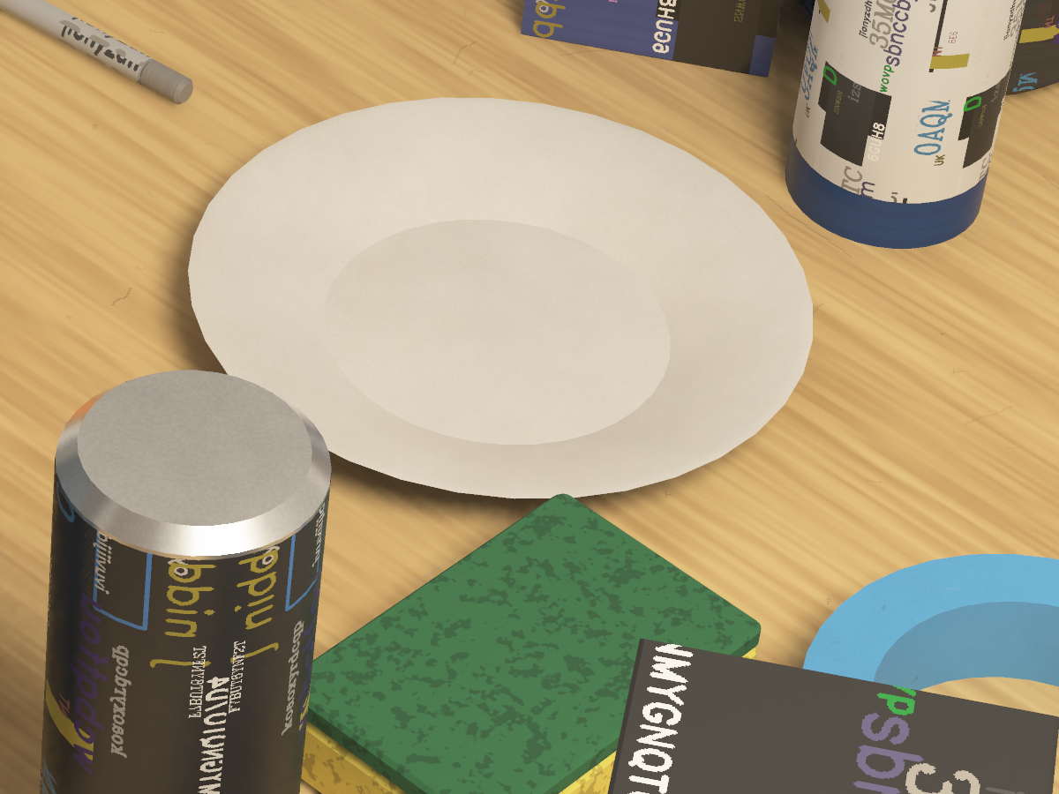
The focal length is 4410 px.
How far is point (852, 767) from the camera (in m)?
0.702
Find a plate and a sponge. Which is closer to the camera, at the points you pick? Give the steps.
Plate: pixel (503, 296), depth ≈ 109.4 cm
Sponge: pixel (508, 664), depth ≈ 96.5 cm
Depths: 96.5 < 109.4
Closer to the camera: sponge
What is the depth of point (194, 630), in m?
0.840
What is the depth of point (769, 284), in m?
1.091
